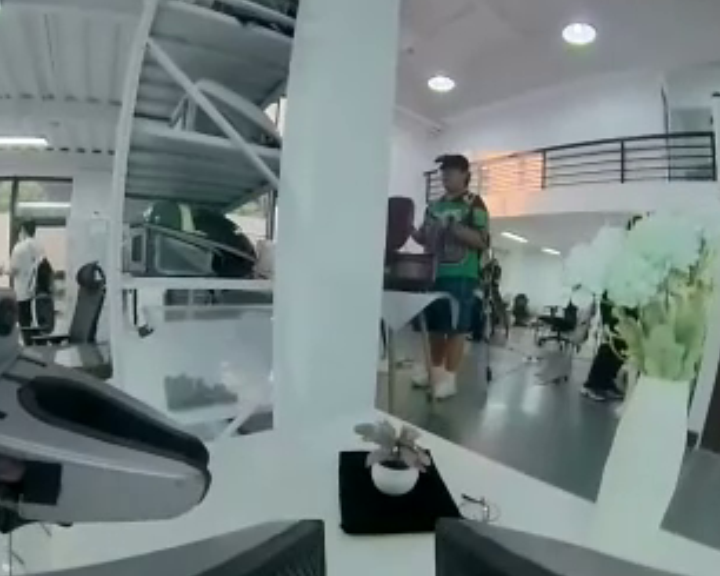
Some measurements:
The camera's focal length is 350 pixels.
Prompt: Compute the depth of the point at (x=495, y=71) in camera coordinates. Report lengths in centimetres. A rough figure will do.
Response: It's about 551 cm away.

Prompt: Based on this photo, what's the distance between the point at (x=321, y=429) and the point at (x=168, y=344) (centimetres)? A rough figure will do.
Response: approx 71 cm

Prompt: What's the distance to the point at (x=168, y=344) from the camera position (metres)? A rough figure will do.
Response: Looks like 1.06 m.

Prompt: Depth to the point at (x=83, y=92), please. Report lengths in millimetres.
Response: Looks like 3039 mm.

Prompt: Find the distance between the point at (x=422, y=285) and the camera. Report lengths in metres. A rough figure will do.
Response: Around 1.78 m.

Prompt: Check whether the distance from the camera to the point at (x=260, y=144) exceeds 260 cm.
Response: nope

